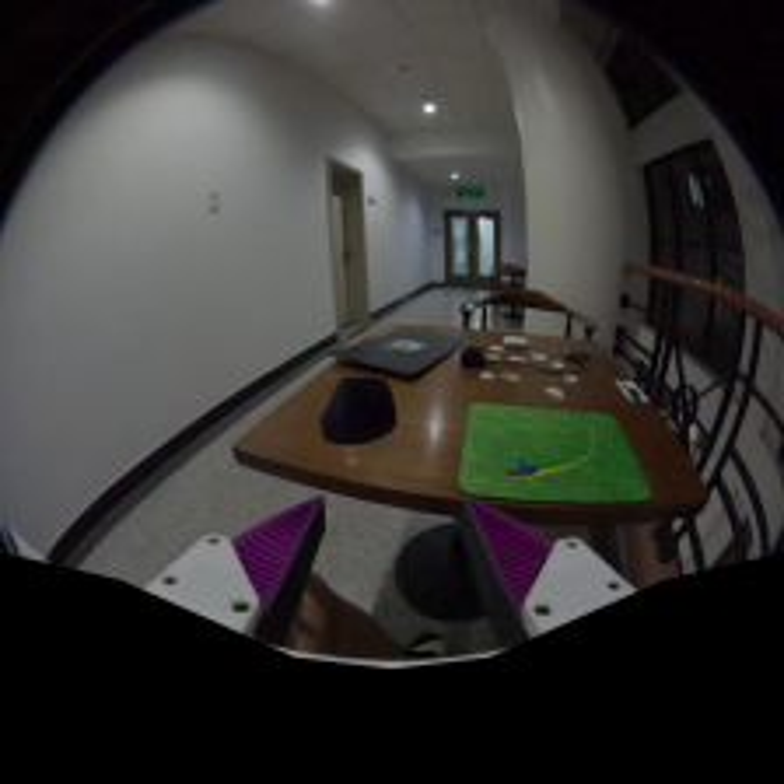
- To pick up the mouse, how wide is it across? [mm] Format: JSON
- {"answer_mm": 93}
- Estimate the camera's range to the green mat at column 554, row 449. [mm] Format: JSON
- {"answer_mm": 364}
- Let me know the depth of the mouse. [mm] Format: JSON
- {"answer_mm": 414}
